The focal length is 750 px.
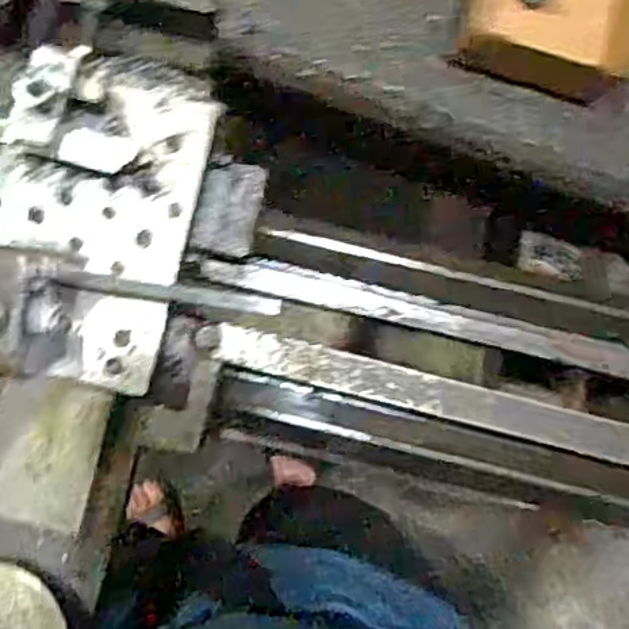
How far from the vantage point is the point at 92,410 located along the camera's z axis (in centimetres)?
47.2

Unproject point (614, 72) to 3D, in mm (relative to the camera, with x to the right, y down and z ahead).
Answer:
(222, -182, 568)

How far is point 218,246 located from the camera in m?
0.501

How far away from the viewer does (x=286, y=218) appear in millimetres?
555

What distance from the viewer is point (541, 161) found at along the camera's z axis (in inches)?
22.83

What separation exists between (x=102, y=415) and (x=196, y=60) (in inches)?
9.58

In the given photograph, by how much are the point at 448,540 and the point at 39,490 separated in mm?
1064

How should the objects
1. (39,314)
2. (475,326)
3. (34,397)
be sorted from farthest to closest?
(475,326)
(34,397)
(39,314)

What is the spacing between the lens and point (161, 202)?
0.442 m

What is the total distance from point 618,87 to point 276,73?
256 mm

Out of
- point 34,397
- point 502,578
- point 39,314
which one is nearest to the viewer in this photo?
point 39,314

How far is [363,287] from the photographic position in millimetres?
542

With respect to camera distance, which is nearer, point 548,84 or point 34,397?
point 34,397

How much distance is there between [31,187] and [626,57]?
0.439m

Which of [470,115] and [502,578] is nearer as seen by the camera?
[470,115]

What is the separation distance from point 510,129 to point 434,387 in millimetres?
212

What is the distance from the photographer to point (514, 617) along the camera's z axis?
141.1cm

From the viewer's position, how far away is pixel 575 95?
1.860 feet

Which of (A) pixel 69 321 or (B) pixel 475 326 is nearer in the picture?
(A) pixel 69 321

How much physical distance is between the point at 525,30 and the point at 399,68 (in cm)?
9.8

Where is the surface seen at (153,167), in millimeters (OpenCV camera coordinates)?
(-97, -89, 439)

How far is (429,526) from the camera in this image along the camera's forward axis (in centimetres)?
140.4

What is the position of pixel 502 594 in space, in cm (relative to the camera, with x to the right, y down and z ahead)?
(31.2, 46.6, 140.9)
